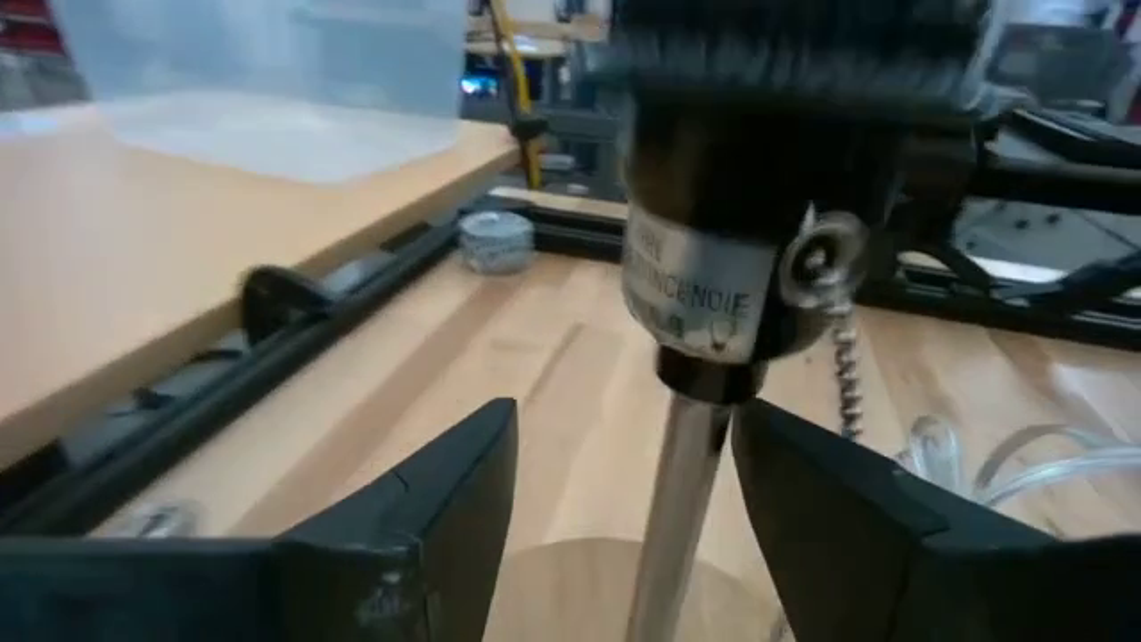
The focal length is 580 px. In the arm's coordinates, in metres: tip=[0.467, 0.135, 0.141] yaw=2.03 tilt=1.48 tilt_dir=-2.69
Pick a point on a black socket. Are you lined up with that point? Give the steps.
Black socket: pixel (785, 232)
Going straight down, the gripper lands at: (628, 426)
Error right in the image ≈ 0.017 m
Error up in the image ≈ -0.014 m (measured parallel to the ground, though from here the point appears above the landing spot)
Image right, in the arm's axes = (cos(yaw), sin(yaw)) = (cos(2.03), sin(2.03)) = (-0.443, 0.896)
Image up, in the arm's axes = (-sin(yaw), cos(yaw)) = (-0.896, -0.443)
Move = error right × image right + error up × image up = 0.017 × (-0.443, 0.896) + (-0.014) × (-0.896, -0.443) = (0.005, 0.021) m
New position = tip + move = (0.467, 0.135) + (0.005, 0.021) = (0.472, 0.156) m
Length of the move = √(0.005² + 0.021²) = 0.022 m
Lined up (within 0.02 m)? 0.022 ≥ 0.02, so no
